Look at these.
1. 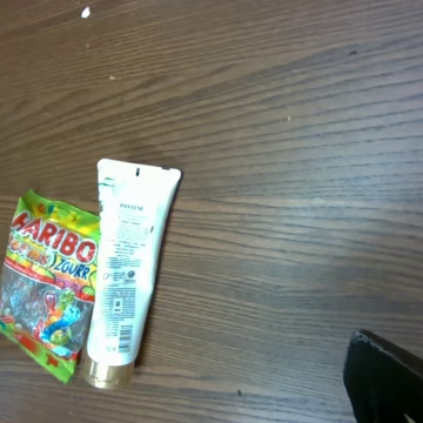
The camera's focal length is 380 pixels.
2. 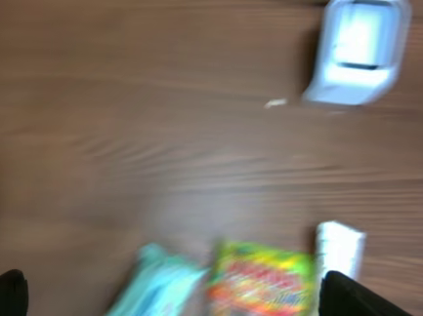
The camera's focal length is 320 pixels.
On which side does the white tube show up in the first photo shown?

left

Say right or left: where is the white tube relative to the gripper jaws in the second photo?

right

